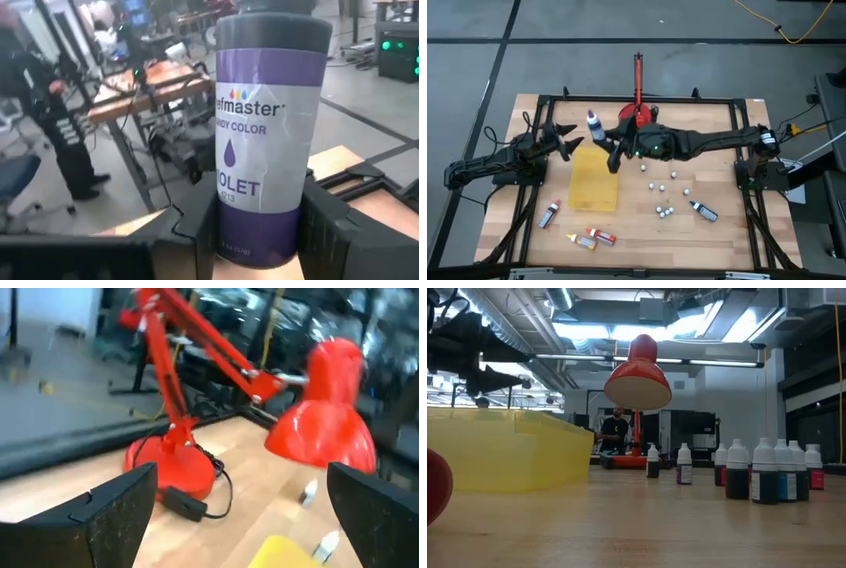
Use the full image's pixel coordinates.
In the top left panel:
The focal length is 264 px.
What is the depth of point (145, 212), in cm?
197.7
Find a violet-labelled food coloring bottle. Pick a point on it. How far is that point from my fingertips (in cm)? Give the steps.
Where the fingertips would meet: at (254, 189), depth ~ 10.9 cm
Violet-labelled food coloring bottle: at (265, 139), depth ~ 7.4 cm
Forward = object depth - fingertip depth = 7.4 - 10.9 = -3.5 cm
Right of the fingertips ~ 0.0 cm
Down from the fingertips ~ -2.0 cm
Total distance = sqrt(forward**2 + right**2 + down**2) = sqrt((-3.5)**2 + 0.0**2 + (-2.0)**2) = 4.0 cm
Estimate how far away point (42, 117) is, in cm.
170.3
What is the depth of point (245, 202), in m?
0.08
